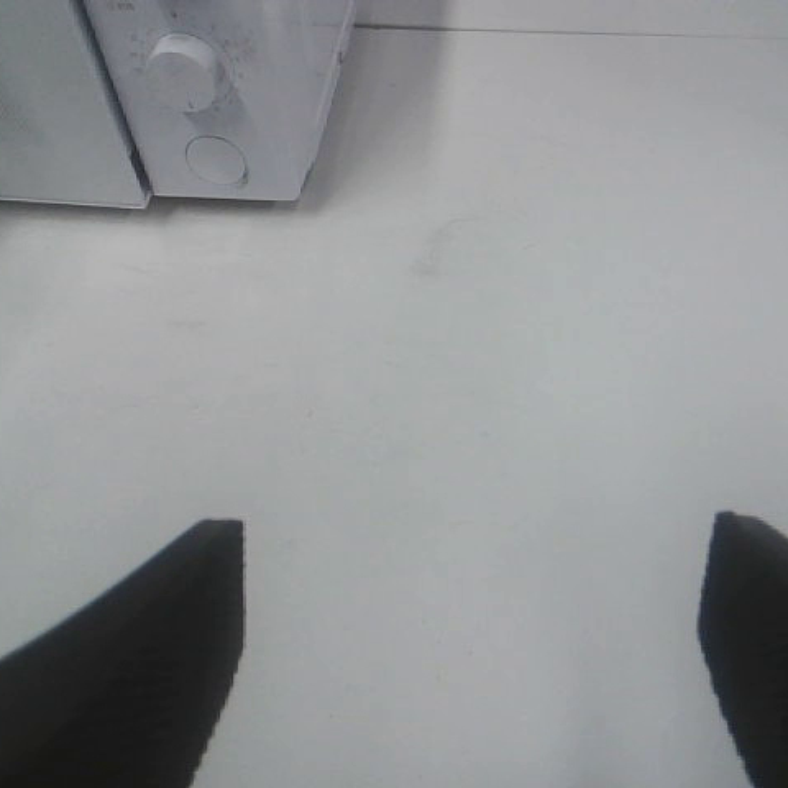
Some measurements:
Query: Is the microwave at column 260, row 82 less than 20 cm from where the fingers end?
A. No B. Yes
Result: A. No
